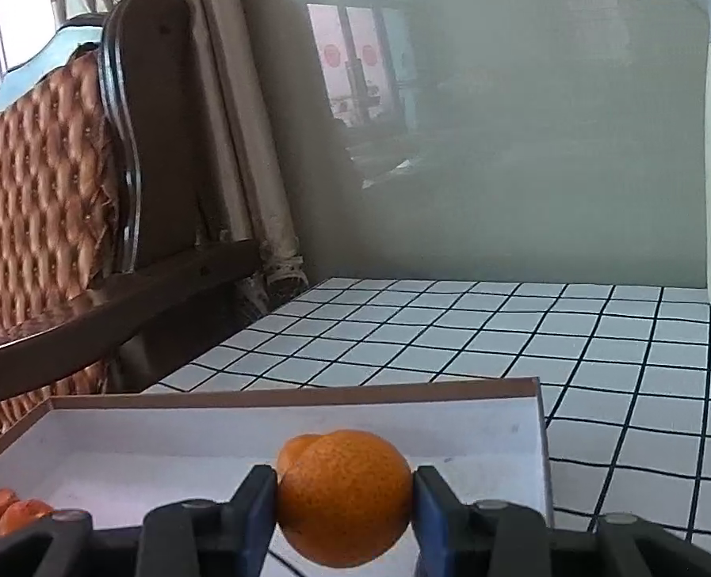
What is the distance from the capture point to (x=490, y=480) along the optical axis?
0.933ft

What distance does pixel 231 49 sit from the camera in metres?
0.665

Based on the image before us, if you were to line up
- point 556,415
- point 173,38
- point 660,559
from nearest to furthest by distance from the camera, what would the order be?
point 660,559, point 556,415, point 173,38

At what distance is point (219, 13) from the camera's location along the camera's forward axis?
0.649 m

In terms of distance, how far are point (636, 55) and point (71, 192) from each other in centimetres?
63.1

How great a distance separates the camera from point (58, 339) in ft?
1.564

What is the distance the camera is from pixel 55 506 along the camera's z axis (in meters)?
0.326

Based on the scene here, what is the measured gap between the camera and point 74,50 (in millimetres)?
685

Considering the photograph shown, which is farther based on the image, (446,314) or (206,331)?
(206,331)

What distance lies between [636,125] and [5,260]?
2.746ft

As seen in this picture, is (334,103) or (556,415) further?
(334,103)

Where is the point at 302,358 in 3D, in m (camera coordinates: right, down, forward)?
(-0.045, 0.059, 0.496)

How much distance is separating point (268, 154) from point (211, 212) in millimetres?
103

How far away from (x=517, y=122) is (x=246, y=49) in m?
0.336

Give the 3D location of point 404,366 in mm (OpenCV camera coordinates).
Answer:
(37, 59, 446)

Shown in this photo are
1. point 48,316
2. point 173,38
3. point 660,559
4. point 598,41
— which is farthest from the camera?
point 173,38

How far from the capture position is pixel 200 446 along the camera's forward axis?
354 millimetres

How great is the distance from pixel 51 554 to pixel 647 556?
0.088 m

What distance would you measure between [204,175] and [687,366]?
581mm

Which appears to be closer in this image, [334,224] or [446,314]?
[446,314]

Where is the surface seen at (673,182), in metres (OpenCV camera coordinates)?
(0.295, -0.104, 0.490)

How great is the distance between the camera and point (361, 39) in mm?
620

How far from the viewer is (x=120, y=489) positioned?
0.334 metres
